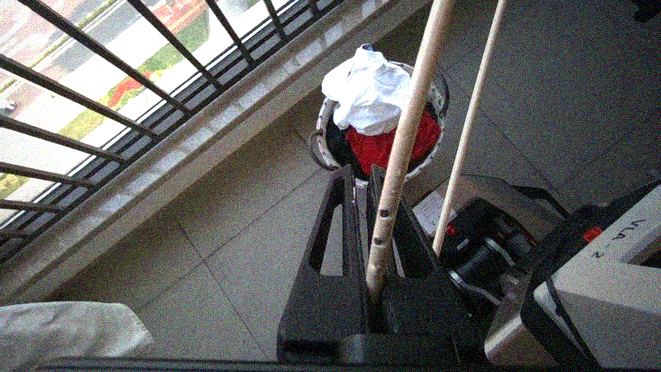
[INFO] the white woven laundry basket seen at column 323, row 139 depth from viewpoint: 98.6 cm
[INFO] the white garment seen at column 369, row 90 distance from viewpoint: 87.1 cm
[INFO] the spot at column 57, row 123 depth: 82.1 cm
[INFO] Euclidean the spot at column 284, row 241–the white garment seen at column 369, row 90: 66.7 cm
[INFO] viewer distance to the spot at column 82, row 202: 106.8 cm
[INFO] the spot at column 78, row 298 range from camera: 131.6 cm
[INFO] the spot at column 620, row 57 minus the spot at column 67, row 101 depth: 44.3 cm
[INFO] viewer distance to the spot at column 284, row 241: 128.2 cm
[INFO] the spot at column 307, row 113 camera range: 132.5 cm
